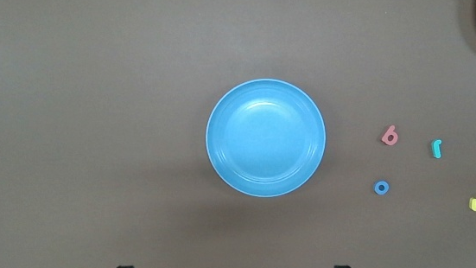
**Question:** Give me the width of the blue plate at <266, 127>, please. Answer in a sentence.
**Answer:** In reality, the blue plate at <266, 127> is 7.7 inches wide.

